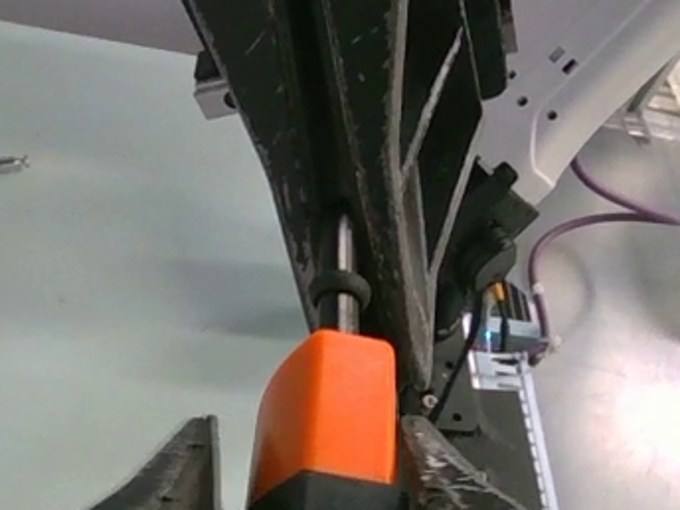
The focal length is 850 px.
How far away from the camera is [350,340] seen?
130 mm

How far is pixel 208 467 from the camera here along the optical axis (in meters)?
0.131

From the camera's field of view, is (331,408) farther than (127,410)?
No

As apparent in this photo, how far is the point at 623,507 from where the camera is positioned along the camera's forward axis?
0.539 m

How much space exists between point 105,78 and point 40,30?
0.243 ft

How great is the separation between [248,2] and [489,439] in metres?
0.435

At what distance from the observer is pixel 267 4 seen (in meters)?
0.154

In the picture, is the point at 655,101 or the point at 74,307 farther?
the point at 655,101

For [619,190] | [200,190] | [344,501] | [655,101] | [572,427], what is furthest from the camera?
[655,101]

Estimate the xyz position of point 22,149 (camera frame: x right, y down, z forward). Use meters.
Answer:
(-0.228, -0.075, 0.610)

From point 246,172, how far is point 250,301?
0.123 metres

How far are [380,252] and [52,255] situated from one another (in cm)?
44.7

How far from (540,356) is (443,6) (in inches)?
17.99

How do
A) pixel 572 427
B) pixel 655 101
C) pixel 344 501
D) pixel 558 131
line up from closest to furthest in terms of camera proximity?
pixel 344 501, pixel 558 131, pixel 572 427, pixel 655 101

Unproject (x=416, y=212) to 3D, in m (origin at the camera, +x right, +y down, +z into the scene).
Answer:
(0.015, -0.008, 0.175)

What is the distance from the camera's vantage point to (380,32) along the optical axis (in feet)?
0.494

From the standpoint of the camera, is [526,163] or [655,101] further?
[655,101]

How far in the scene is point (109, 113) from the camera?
659mm

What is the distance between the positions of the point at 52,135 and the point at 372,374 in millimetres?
555

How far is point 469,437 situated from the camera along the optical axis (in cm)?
53.8

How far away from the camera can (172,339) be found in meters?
0.538

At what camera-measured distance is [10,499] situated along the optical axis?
0.441 meters

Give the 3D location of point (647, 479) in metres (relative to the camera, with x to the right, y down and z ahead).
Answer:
(0.204, 0.149, 0.559)
